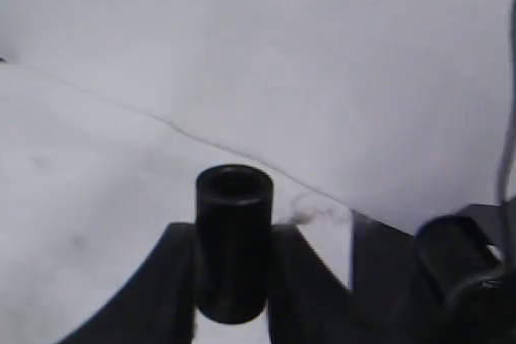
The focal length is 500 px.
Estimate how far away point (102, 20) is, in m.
0.739
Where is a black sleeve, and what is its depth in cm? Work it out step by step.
Position in the image: (232, 225)
Edges: (234, 164), (234, 324)
Size in the image = 324 - 164 = 160 px
Physical size ≈ 3.6 cm
Distance from the camera = focal length × physical size / size in the image = 500 × 3.6 / 160 = 11.2 cm
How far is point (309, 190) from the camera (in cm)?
77.2
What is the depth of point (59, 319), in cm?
43.4
